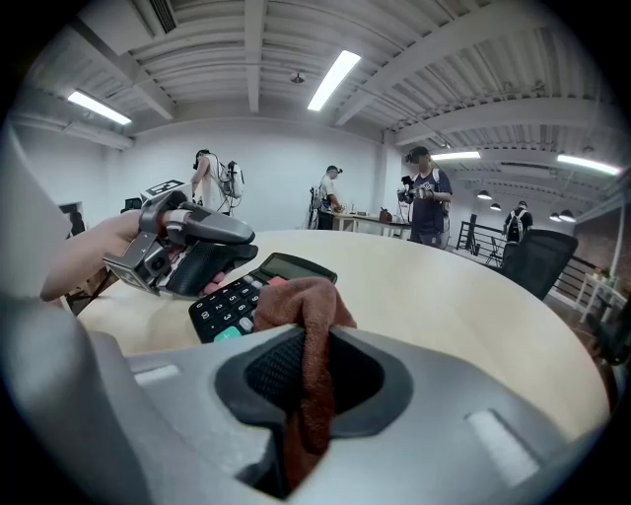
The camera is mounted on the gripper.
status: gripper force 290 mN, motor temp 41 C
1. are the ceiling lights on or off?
on
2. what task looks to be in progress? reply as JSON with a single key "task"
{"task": "wiping a calculator with a cloth"}
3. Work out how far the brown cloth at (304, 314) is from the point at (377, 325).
122 millimetres.
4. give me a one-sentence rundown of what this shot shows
A wide fisheye view from a gripper holding a brown cloth against a black calculator on a light round table, with another hand-held device beside it and several people working in a white-walled room behind.
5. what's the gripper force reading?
290 mN
